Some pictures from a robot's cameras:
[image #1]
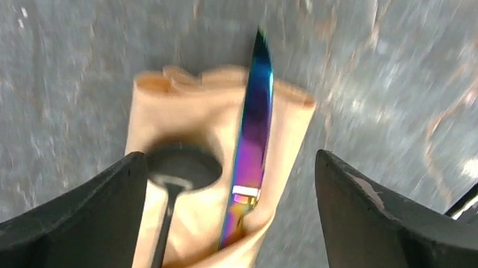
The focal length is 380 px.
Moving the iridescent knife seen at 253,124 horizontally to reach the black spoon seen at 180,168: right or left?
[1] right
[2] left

2

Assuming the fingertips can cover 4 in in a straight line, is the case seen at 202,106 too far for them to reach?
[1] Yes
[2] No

2

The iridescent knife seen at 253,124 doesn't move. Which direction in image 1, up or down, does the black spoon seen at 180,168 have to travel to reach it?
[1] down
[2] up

2

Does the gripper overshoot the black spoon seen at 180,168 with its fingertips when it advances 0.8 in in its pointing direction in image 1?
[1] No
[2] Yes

1

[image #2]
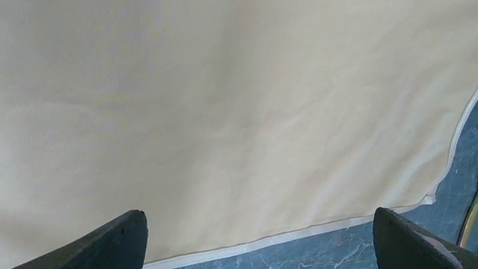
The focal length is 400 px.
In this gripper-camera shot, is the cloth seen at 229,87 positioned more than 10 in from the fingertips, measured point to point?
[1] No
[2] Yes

1

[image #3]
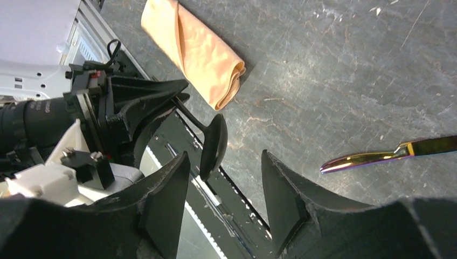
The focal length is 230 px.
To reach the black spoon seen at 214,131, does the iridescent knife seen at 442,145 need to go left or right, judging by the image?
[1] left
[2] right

1

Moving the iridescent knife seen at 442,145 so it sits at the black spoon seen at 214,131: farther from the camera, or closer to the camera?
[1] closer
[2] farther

1

